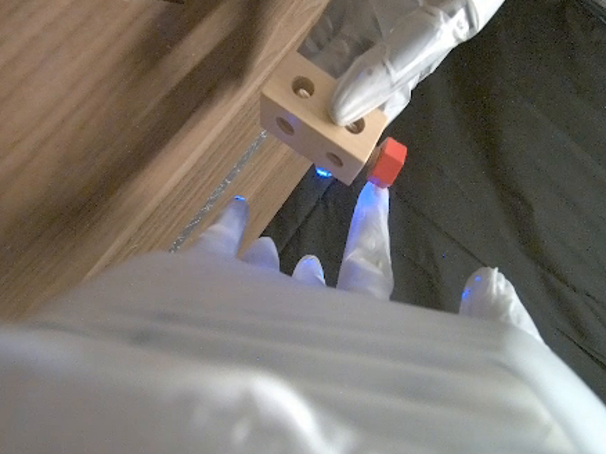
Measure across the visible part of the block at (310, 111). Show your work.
Real size ≈ 6.2 cm
Edges: (268, 82), (370, 153)
Size in pixels = √((370 - 268)² + (153 - 82)²) = 124 px
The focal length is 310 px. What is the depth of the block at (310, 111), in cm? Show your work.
Depth = focal length · real size / size in pixels = 310 · 6.2 / 124 = 15.5 cm
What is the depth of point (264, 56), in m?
0.282
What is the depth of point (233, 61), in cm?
24.8
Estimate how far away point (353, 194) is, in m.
0.643
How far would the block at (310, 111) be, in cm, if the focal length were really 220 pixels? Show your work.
Depth = focal length · real size / size in pixels = 220 · 6.2 / 124 = 11.0 cm
